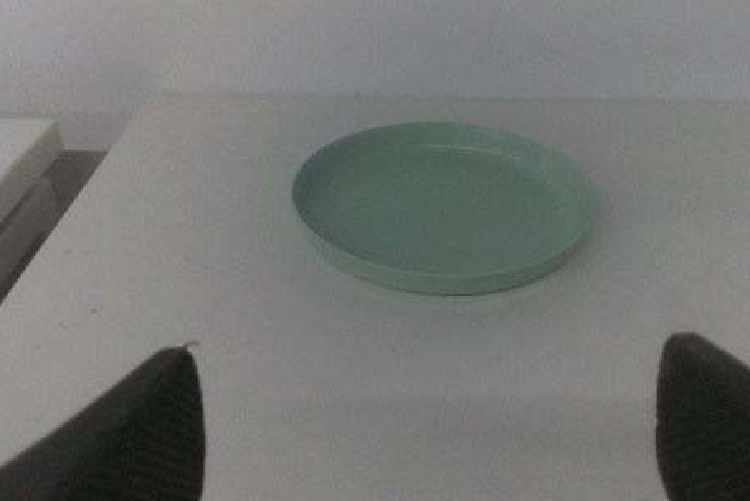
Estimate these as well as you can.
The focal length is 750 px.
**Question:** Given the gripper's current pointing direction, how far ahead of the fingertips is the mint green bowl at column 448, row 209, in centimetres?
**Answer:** 34.4 centimetres.

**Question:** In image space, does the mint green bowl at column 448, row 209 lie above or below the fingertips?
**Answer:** Above.

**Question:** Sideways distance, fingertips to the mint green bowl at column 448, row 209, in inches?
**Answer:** Right 0.9 inches.

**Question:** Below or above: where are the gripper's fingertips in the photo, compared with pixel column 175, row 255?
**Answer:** Below.

